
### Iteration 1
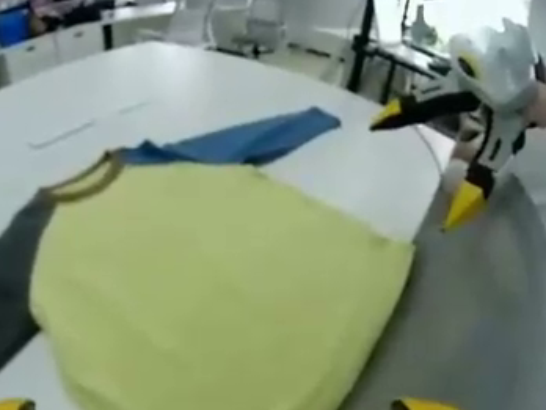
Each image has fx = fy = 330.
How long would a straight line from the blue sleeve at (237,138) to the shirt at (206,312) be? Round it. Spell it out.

Thirty-four centimetres

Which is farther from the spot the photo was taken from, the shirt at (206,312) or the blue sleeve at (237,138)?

The blue sleeve

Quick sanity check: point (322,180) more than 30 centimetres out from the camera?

Yes

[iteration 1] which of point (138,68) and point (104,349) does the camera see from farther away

Point (138,68)

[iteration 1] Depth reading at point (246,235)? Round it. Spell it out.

Thirty-seven centimetres


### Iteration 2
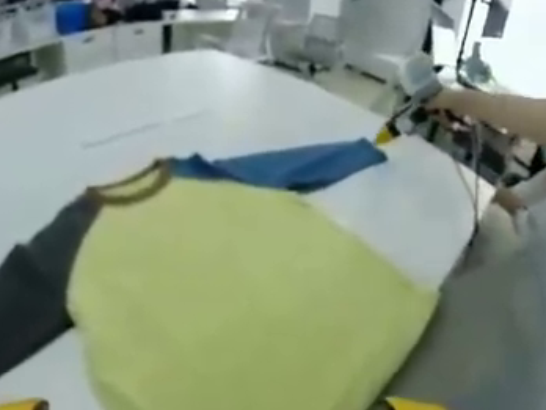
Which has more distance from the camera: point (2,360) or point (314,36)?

Point (314,36)


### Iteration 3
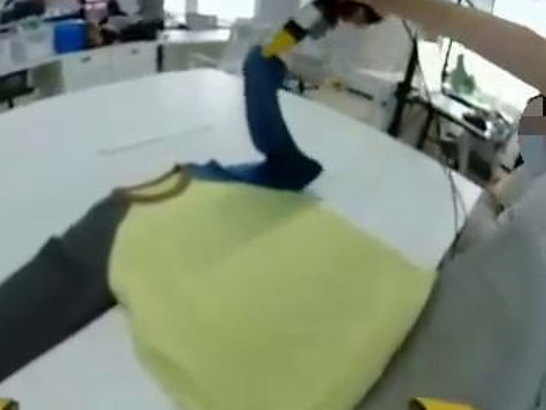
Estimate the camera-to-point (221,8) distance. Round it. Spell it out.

Five hundred twelve centimetres

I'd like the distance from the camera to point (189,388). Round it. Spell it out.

Twenty-five centimetres

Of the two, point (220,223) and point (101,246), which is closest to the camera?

Point (101,246)

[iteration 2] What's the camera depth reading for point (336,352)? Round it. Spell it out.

Thirty centimetres

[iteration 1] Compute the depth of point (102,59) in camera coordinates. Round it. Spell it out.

One hundred centimetres


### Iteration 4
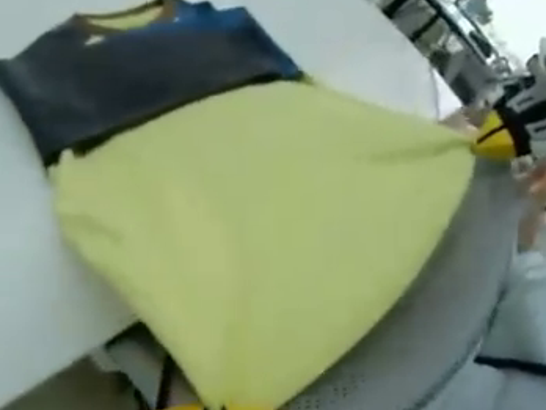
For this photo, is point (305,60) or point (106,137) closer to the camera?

Point (106,137)

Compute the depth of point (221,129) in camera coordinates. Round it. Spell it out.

Twenty-eight centimetres

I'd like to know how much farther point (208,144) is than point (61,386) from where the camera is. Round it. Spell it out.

Ten centimetres

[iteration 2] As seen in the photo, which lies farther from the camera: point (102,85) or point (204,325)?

Point (102,85)

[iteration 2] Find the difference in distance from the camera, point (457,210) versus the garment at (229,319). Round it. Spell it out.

Twenty-seven centimetres

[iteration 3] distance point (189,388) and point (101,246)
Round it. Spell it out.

Twenty-two centimetres

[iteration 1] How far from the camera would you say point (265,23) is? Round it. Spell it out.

Three hundred forty-one centimetres

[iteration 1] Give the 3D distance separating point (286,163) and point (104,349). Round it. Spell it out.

Thirty-seven centimetres

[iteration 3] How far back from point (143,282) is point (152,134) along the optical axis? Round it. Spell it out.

Thirty-six centimetres

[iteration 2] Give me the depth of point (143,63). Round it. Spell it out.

One hundred six centimetres

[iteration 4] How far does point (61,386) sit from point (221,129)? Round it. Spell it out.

Twenty-four centimetres

